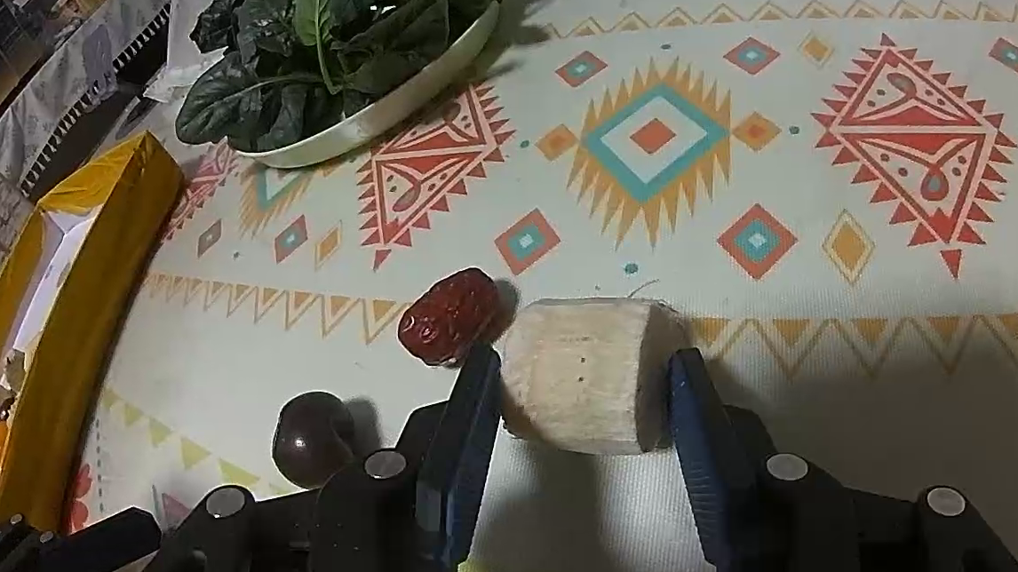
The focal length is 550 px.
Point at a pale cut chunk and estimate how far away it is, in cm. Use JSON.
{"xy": [585, 367], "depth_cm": 11.0}
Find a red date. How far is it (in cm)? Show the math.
Position in the image: (457, 306)
Opposite edges: (416, 356), (486, 274)
Apparent size = sqrt((486 - 416)^2 + (356 - 274)^2) = 108 px
Actual size ≈ 3.0 cm
Depth = focal length * actual size / apparent size = 550 * 3.0 / 108 = 15.3 cm
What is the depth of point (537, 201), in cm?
18.2
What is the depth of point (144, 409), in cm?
17.3
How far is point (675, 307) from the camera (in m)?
0.14
